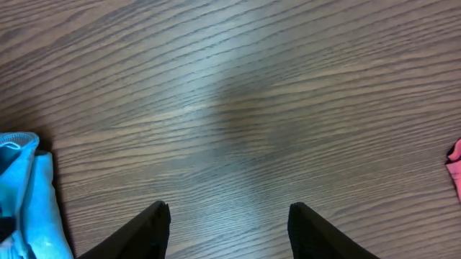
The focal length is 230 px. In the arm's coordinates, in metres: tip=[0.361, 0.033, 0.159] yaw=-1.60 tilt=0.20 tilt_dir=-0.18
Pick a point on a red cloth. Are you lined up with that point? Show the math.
Red cloth: pixel (454, 164)
Spot straight below the gripper: (224, 125)
Gap right in the image ≈ 0.257 m
Gap up in the image ≈ -0.042 m
Image right, in the arm's axes = (cos(yaw), sin(yaw)) = (cos(-1.60), sin(-1.60)) = (-0.029, -1.000)
Image up, in the arm's axes = (-sin(yaw), cos(yaw)) = (1.000, -0.029)
Move = gap right × image right + gap up × image up = 0.257 × (-0.029, -1.000) + (-0.042) × (1.000, -0.029) = (-0.049, -0.256) m
Goal = tip + move = (0.361, 0.033) + (-0.049, -0.256) = (0.312, -0.223) m
Length of the move = √((-0.049)² + (-0.256)²) = 0.261 m
Lined up (within 0.02 m)? 0.261 ≥ 0.02, so no
